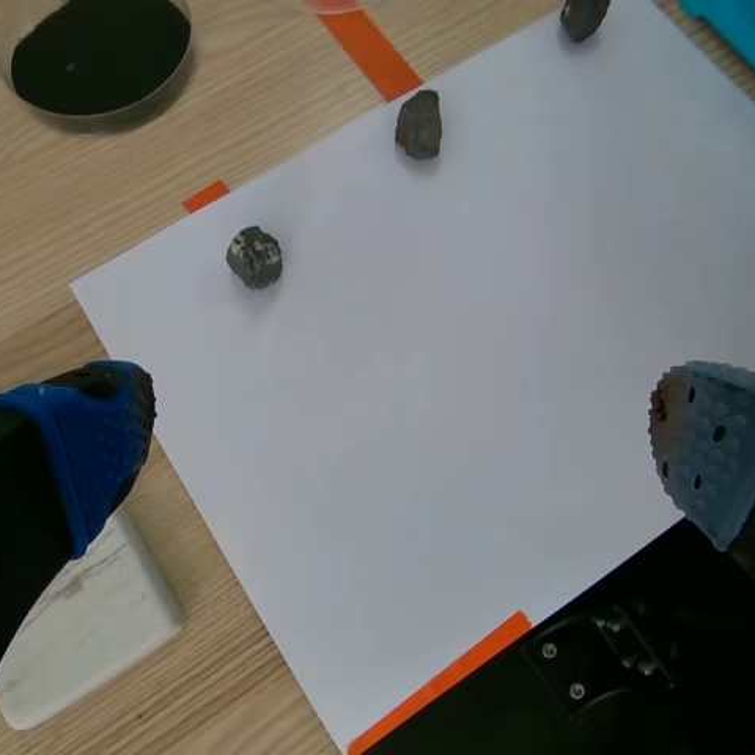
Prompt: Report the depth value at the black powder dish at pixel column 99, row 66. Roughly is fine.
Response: 28 centimeters.

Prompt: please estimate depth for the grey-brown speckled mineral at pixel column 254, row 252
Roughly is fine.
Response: 23 centimeters.

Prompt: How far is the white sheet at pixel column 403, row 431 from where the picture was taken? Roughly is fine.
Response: 24 centimeters.

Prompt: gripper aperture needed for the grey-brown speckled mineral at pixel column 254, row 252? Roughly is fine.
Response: 2 centimeters.

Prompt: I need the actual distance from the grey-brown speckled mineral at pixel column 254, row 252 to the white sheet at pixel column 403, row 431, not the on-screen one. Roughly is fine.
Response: 9 centimeters.

